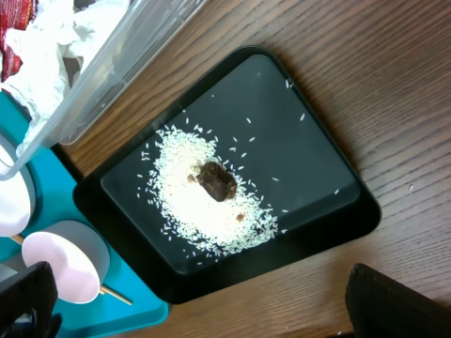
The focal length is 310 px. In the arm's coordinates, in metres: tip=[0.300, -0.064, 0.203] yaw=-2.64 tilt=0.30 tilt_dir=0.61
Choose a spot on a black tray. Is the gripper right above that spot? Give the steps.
Black tray: at (244, 90)
Where the gripper would land: (268, 108)
Offset right in the image ≈ -0.023 m
Offset up in the image ≈ 0.015 m
Image right, in the arm's axes = (cos(yaw), sin(yaw)) = (cos(-2.64), sin(-2.64)) = (-0.877, -0.481)
Image up, in the arm's axes = (-sin(yaw), cos(yaw)) = (0.481, -0.877)
Move = offset right · image right + offset up · image up = -0.023 · (-0.877, -0.481) + 0.015 · (0.481, -0.877) = (0.027, -0.002) m
Goal = tip + move = (0.300, -0.064) + (0.027, -0.002) = (0.327, -0.066) m
Distance to move = √(0.027² + (-0.002)²) = 0.027 m
Lined up (within 0.02 m)? 0.027 ≥ 0.02, so no
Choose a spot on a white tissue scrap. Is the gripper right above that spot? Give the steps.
White tissue scrap: at (99, 18)
Where the gripper would land: (268, 108)
Offset right in the image ≈ -0.149 m
Offset up in the image ≈ 0.074 m
Image right, in the arm's axes = (cos(yaw), sin(yaw)) = (cos(-2.64), sin(-2.64)) = (-0.877, -0.481)
Image up, in the arm's axes = (-sin(yaw), cos(yaw)) = (0.481, -0.877)
Move = offset right · image right + offset up · image up = -0.149 · (-0.877, -0.481) + 0.074 · (0.481, -0.877) = (0.166, 0.007) m
Goal = tip + move = (0.300, -0.064) + (0.166, 0.007) = (0.466, -0.057) m
Distance to move = √(0.166² + 0.007²) = 0.166 m
Lined up (within 0.02 m)? 0.166 ≥ 0.02, so no
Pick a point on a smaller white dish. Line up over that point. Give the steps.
Smaller white dish: at (67, 245)
Where the gripper would land: (268, 108)
Offset right in the image ≈ -0.222 m
Offset up in the image ≈ -0.180 m
Image right, in the arm's axes = (cos(yaw), sin(yaw)) = (cos(-2.64), sin(-2.64)) = (-0.877, -0.481)
Image up, in the arm's axes = (-sin(yaw), cos(yaw)) = (0.481, -0.877)
Move = offset right · image right + offset up · image up = -0.222 · (-0.877, -0.481) + (-0.180) · (0.481, -0.877) = (0.108, 0.265) m
Goal = tip + move = (0.300, -0.064) + (0.108, 0.265) = (0.408, 0.201) m
Distance to move = √(0.108² + 0.265²) = 0.286 m
Lined up before the move (within 0.02 m)? 0.286 ≥ 0.02, so no
